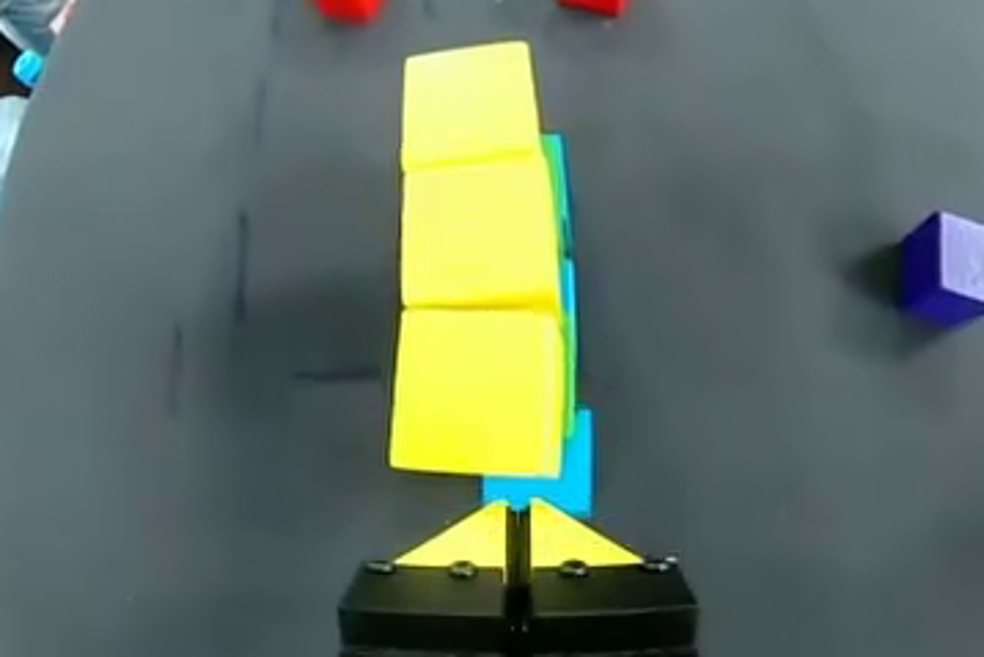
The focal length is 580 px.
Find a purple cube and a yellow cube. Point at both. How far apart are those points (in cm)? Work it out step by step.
Purple cube: pixel (949, 248), depth ~ 15.9 cm
Yellow cube: pixel (479, 372), depth ~ 10.6 cm
Offset in the image plane ~ 15.9 cm
Depth offset = 15.9 - 10.6 = 5.3 cm
Total distance = sqrt(offset in the image plane**2 + depth offset**2) = sqrt(15.9**2 + 5.3**2) = 16.8 cm
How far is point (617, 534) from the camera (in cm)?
17.5
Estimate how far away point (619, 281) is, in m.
0.201
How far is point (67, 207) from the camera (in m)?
0.246
